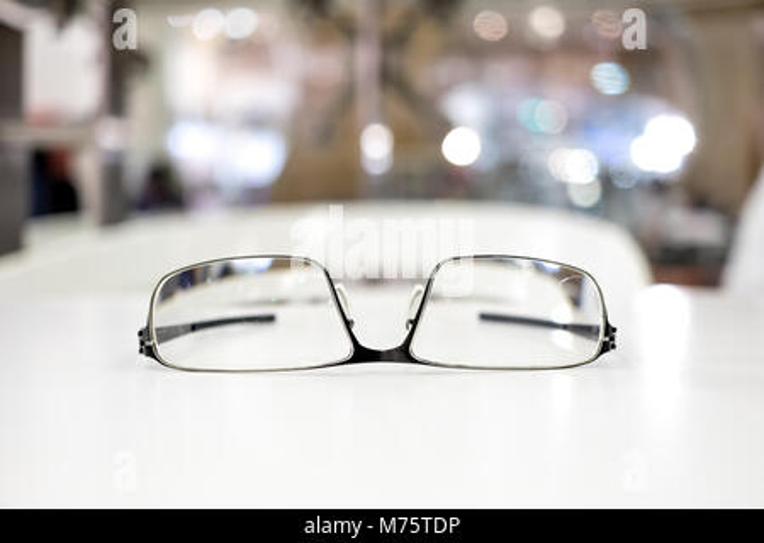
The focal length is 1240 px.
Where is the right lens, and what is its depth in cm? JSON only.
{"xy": [248, 316], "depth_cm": 41.0}
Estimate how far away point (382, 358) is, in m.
0.346
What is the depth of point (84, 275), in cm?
53.0
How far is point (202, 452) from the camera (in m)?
0.282
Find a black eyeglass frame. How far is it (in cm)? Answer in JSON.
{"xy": [348, 323], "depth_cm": 35.6}
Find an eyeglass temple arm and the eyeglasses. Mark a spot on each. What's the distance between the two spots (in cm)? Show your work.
Eyeglass temple arm: pixel (199, 326), depth ~ 38.7 cm
Eyeglasses: pixel (323, 319), depth ~ 40.6 cm
Gap in the image plane ~ 3.8 cm
Depth gap = 40.6 - 38.7 = 1.9 cm
Total distance = sqrt(gap in the image plane**2 + depth gap**2) = sqrt(3.8**2 + 1.9**2) = 4.2 cm
